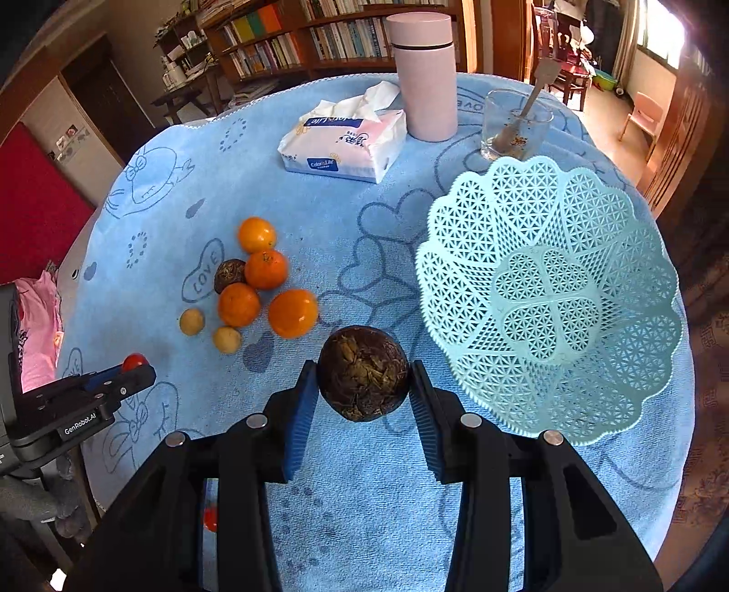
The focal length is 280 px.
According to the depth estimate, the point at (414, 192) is twenty-six centimetres from the camera.
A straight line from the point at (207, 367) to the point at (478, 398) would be twenty-three centimetres long.
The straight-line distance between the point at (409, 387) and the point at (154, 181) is fifty-three centimetres.
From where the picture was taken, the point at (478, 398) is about thirteen centimetres away.
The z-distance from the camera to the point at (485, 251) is twenty-one centimetres.
